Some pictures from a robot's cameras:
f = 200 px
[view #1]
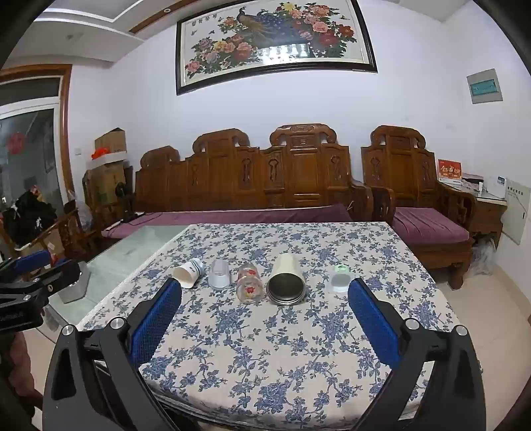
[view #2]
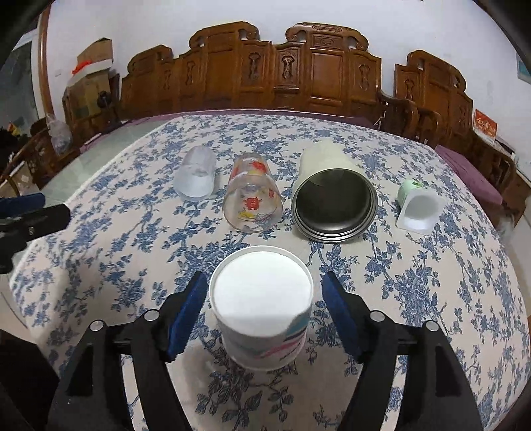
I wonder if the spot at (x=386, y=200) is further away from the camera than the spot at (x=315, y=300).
yes

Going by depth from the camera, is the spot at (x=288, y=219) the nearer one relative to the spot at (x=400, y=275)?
no

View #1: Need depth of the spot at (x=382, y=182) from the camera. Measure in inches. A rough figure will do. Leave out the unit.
55

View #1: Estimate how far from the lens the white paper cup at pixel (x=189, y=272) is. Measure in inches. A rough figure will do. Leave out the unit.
21

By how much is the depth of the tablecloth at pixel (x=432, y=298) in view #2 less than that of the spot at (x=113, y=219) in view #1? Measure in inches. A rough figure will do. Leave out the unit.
58

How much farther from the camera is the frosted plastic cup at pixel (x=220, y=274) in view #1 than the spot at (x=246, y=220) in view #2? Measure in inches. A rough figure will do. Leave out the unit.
12

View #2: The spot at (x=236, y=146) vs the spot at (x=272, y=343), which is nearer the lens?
spot at (x=272, y=343)

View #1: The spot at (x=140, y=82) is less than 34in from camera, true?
no

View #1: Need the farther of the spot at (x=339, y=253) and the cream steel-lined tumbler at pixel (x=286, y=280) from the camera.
spot at (x=339, y=253)

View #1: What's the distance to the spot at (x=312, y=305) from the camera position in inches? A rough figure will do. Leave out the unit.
18

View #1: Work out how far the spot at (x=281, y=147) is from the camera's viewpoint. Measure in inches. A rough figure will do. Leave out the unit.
61

